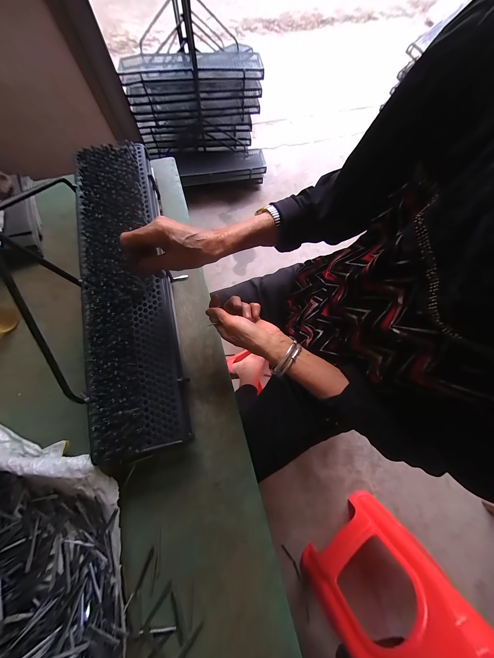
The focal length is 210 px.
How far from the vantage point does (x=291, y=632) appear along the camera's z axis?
337mm

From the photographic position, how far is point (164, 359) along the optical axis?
0.354m

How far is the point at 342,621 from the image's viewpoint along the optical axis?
602 millimetres

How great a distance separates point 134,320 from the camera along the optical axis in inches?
14.29

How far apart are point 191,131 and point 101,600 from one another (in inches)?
64.43

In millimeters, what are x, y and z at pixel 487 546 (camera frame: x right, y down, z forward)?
(990, 897, 871)

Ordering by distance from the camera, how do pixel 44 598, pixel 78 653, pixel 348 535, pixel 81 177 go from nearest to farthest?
pixel 78 653
pixel 44 598
pixel 81 177
pixel 348 535

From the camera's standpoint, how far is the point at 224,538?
360 mm

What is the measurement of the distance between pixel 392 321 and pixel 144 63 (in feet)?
4.624

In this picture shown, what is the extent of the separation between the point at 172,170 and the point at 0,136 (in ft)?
3.817

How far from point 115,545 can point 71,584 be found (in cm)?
7.5

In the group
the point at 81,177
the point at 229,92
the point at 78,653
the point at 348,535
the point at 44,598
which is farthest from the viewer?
the point at 229,92

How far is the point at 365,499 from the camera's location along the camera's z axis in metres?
0.876

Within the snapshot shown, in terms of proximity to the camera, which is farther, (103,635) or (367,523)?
(367,523)

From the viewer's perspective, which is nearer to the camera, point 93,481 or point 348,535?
point 93,481

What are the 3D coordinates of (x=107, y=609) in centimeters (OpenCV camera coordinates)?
(-20.6, 41.5, 31.3)

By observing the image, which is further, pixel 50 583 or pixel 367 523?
pixel 367 523

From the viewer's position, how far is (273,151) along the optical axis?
53.15 inches

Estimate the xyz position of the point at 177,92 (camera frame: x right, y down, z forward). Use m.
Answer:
(-0.318, -1.076, 0.963)

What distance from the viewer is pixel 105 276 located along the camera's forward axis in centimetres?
36.3

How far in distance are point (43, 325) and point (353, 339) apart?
1.851 feet

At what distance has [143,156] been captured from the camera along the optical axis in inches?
17.64

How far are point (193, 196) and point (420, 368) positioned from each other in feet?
4.323
